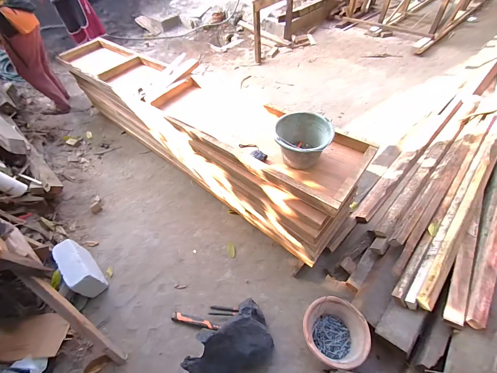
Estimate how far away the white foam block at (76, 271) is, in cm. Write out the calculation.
Edge pixels: (61, 241), (95, 296)
Real size ≈ 33.7 cm
Apparent size = √((95 - 61)² + (296 - 241)²) = 65 px
Focal length ≈ 230 px
Distance = focal length × real size / apparent size = 230 × 33.7 / 65 = 119.2 cm
